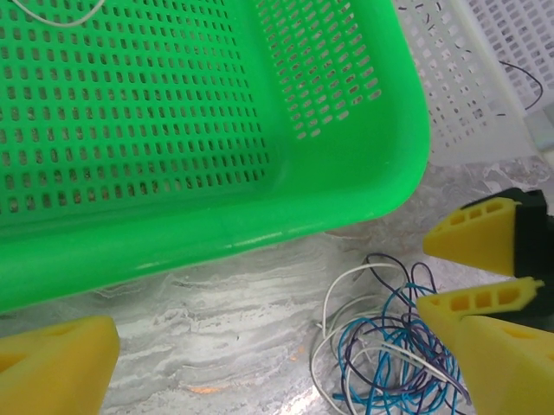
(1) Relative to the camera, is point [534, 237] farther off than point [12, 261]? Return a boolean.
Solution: true
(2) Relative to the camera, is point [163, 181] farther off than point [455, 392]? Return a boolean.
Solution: false
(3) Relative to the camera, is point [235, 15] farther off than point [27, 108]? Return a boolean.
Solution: true
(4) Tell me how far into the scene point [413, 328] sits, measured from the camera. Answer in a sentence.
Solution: Point [413, 328] is at a depth of 24.7cm.
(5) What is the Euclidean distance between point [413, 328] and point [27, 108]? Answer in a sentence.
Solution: A straight line from point [413, 328] to point [27, 108] would be 27.6cm long.
